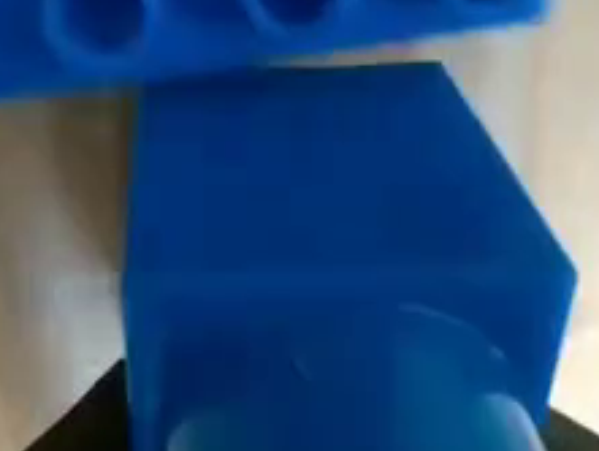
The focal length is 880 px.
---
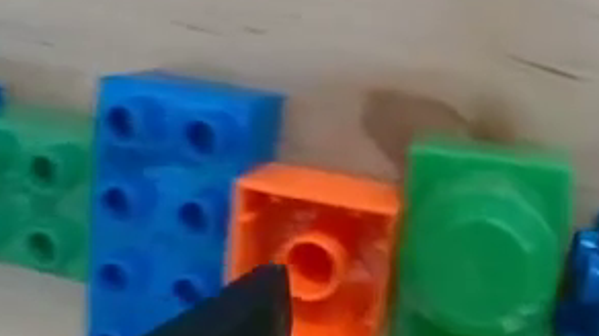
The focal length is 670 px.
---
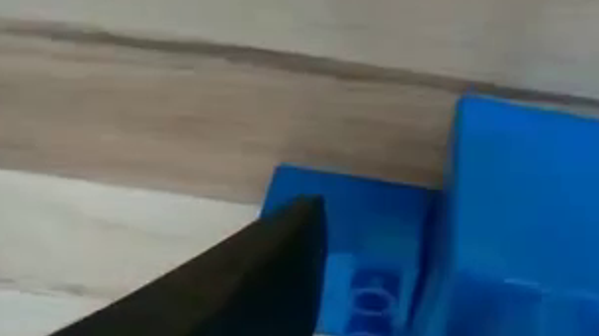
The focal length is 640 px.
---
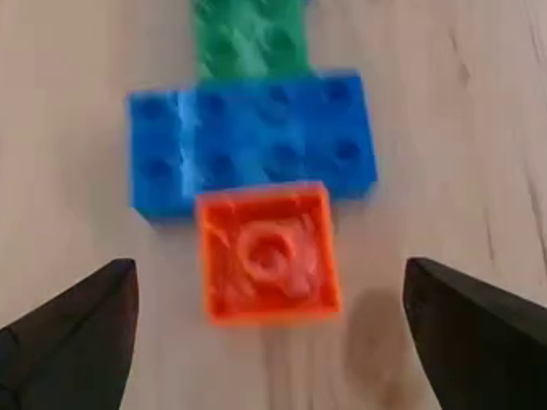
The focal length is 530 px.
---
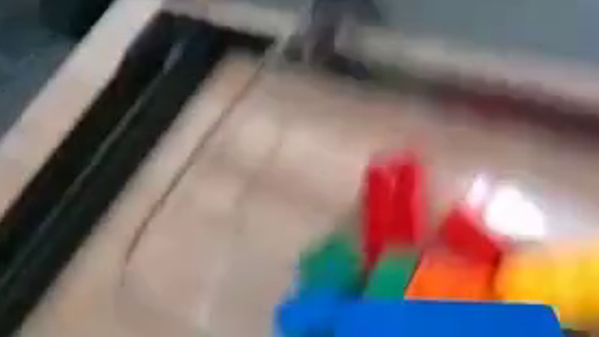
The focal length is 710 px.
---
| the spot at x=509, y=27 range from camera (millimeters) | 1692 |
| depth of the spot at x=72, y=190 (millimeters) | 538 |
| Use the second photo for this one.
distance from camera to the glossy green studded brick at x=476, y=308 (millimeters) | 113 |
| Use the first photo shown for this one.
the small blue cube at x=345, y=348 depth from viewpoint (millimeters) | 64 |
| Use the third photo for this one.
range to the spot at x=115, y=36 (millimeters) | 125 |
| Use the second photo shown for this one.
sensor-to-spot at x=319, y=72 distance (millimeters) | 148 |
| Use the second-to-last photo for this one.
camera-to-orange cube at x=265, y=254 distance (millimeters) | 133 |
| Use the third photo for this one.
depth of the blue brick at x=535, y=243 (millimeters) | 91 |
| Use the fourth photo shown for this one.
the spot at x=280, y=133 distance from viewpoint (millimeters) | 139 |
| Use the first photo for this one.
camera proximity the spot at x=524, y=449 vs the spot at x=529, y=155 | spot at x=524, y=449 |
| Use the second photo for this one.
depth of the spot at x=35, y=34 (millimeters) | 166 |
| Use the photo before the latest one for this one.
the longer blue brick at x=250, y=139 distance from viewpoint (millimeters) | 138 |
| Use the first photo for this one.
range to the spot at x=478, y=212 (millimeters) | 74 |
